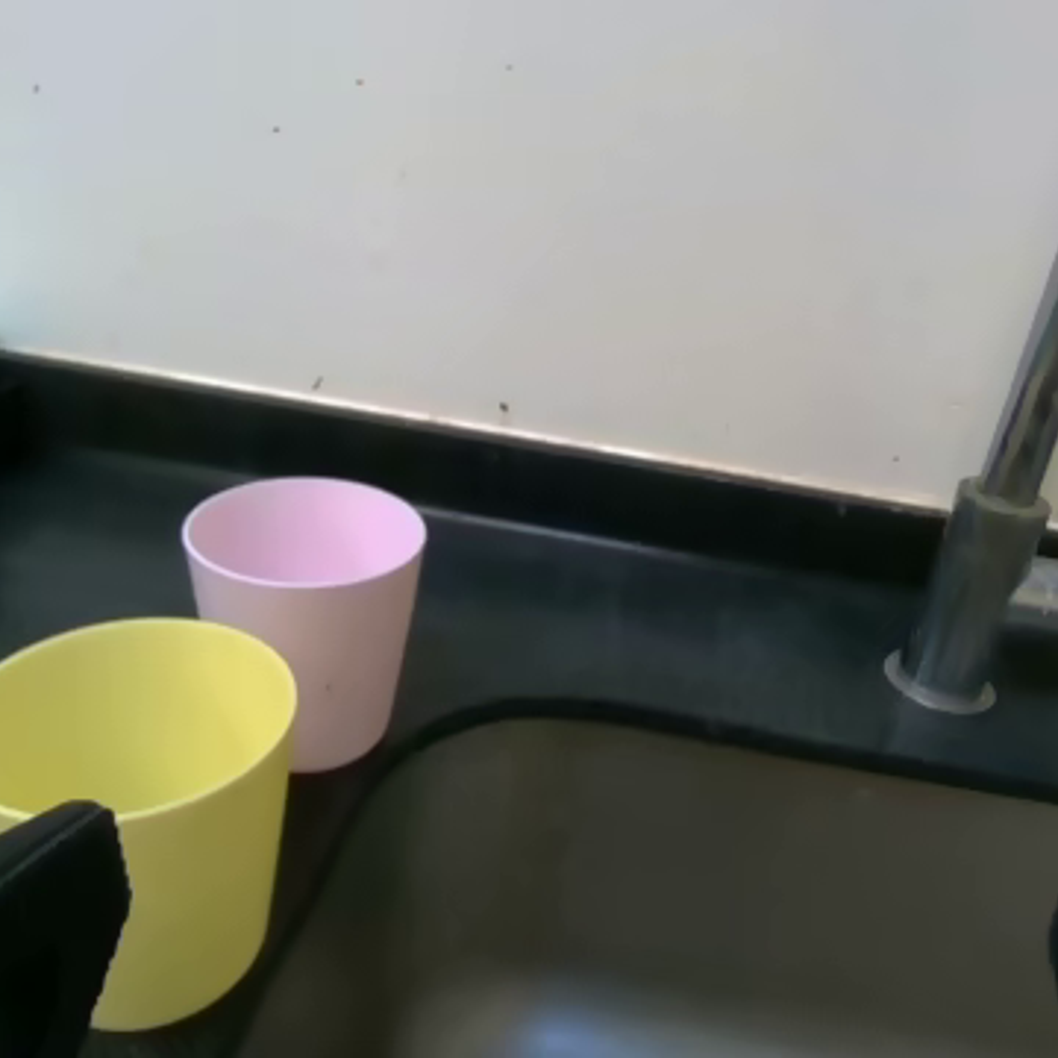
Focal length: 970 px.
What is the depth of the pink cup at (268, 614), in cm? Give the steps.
Actual span ≈ 6.5 cm
Endpoints: (195, 600), (402, 642)
Span in the image = sqrt((402 - 195)^2 + (642 - 600)^2) = 211 px
Distance from the camera = focal length * actual span / span in the image = 970 * 6.5 / 211 = 29.9 cm
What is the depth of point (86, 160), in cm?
46.0
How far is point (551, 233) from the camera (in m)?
0.451
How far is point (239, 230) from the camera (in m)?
0.467
